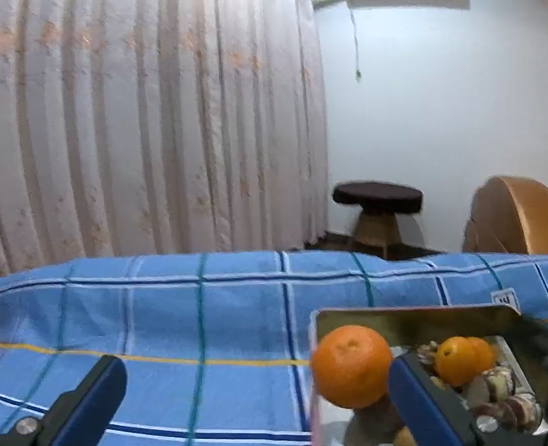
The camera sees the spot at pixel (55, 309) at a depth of 0.270 m.
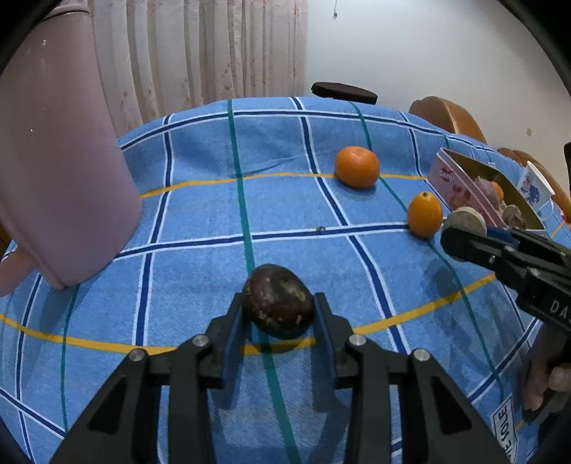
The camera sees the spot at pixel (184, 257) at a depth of 0.145 m.
